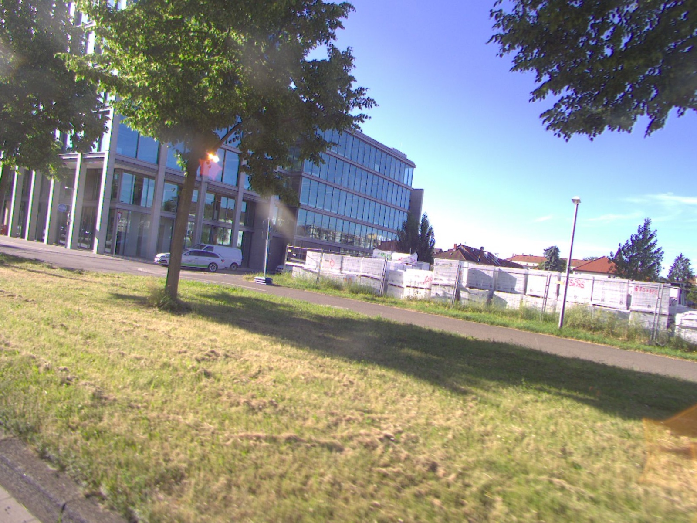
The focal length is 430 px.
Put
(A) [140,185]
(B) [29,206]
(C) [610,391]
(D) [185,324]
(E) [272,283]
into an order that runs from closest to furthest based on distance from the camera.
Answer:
1. (C) [610,391]
2. (D) [185,324]
3. (E) [272,283]
4. (A) [140,185]
5. (B) [29,206]

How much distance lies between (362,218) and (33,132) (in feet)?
148

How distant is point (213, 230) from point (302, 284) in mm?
27103

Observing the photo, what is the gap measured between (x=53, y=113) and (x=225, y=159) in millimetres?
27723

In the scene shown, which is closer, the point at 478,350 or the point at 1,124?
the point at 478,350

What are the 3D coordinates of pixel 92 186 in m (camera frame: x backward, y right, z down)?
(-38.72, -21.94, -6.18)

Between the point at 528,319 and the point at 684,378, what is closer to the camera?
the point at 684,378

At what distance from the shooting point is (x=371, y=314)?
13.8m

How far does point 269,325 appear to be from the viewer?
30.3ft

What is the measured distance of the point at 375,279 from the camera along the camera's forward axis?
21.4 meters

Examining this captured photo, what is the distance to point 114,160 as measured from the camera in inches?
1340

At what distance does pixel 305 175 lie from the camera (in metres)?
49.1

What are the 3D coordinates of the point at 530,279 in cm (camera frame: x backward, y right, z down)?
(-1722, 752, 70)

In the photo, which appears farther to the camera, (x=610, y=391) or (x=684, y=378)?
(x=684, y=378)

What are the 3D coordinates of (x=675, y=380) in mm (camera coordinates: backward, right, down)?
(-8036, 6476, 2266)

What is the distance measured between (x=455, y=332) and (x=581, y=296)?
7.93 meters

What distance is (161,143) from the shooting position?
962 centimetres

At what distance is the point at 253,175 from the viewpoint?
10247 millimetres

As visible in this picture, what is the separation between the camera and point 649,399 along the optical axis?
6.56 metres

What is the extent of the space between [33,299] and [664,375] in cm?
1272

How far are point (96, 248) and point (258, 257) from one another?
51.2 feet

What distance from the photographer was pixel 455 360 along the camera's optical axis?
7974 mm

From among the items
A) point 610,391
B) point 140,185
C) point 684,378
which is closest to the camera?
point 610,391
